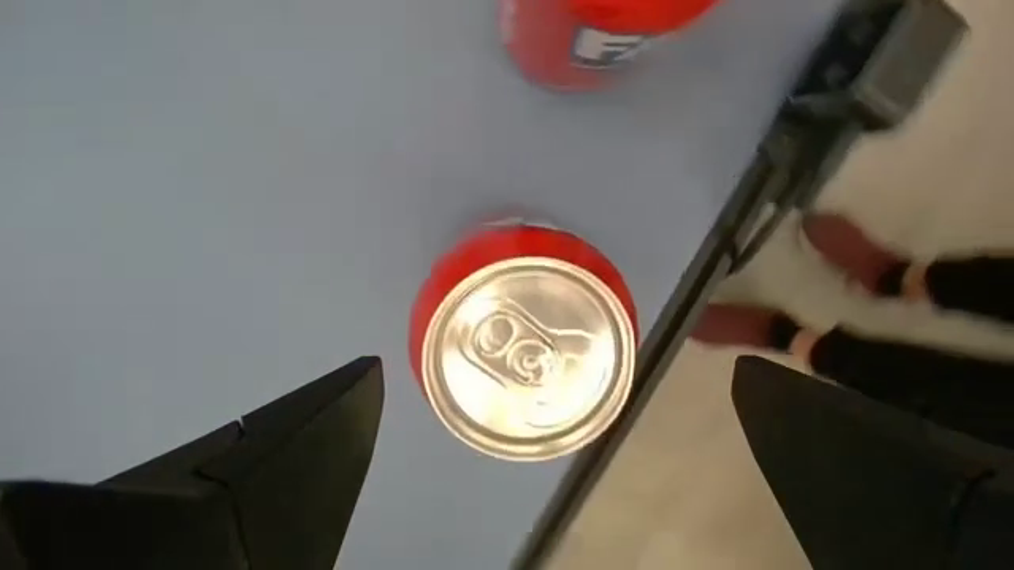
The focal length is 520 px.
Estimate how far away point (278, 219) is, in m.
0.229
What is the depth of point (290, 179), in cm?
22.5
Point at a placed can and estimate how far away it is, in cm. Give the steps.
Location: (523, 334)
Opposite edges: (508, 458), (537, 227)
Size in pixels = √((537 - 508)² + (458 - 227)²) = 233 px
Real size ≈ 6.0 cm
Distance = focal length · real size / size in pixels = 520 · 6.0 / 233 = 13.4 cm
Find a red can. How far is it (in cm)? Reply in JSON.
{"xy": [572, 38], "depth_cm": 14.8}
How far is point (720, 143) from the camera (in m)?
0.243
